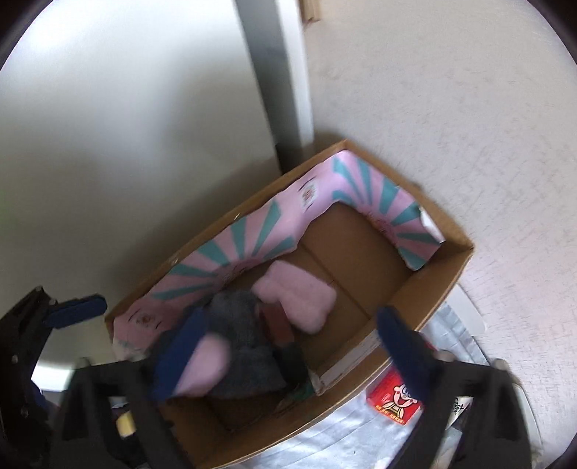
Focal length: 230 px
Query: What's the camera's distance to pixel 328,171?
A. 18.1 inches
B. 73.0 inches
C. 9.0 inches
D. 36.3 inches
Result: C
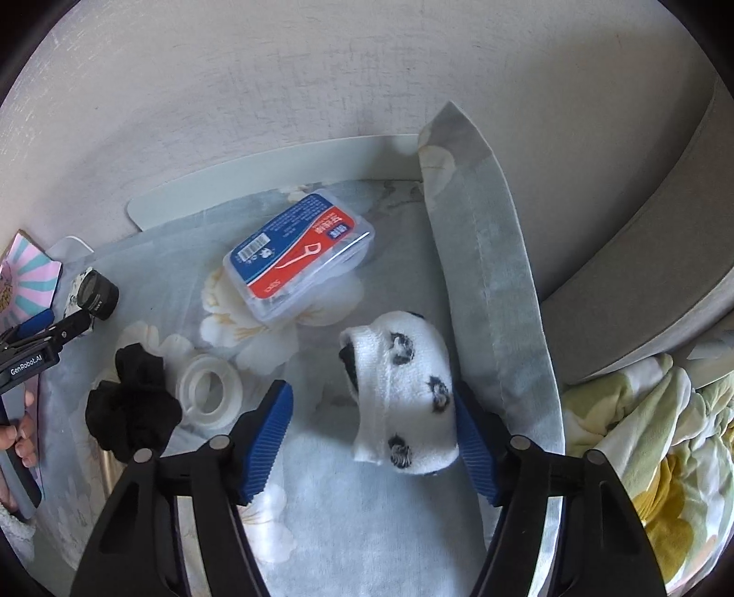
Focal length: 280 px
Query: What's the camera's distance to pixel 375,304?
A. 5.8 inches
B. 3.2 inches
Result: A
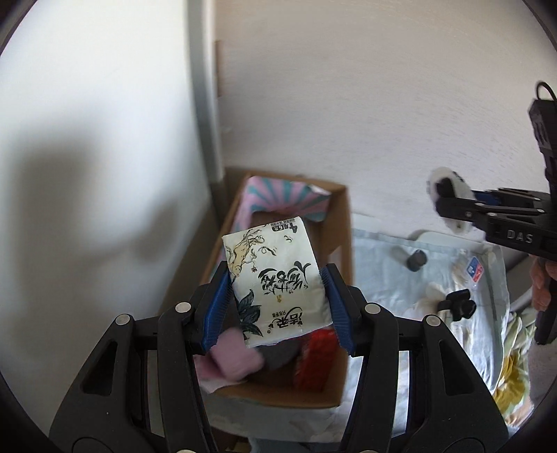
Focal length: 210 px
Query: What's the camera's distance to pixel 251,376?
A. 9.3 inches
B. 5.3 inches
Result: A
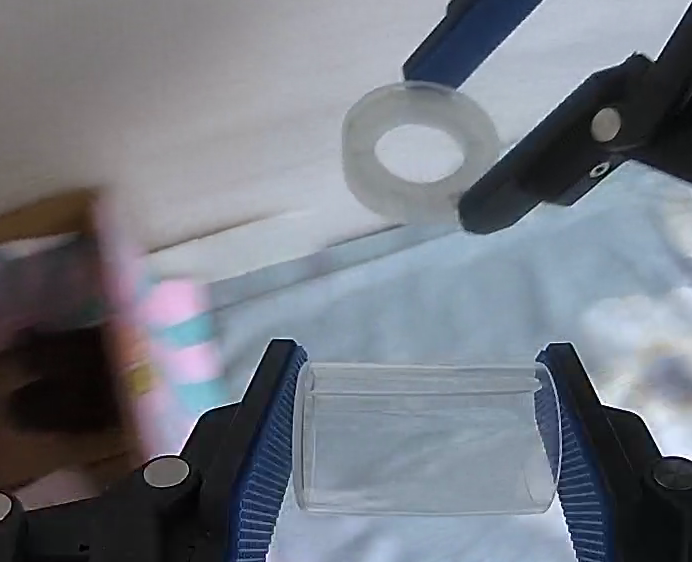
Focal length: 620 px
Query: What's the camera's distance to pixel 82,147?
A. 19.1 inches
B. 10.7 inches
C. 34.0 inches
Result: B
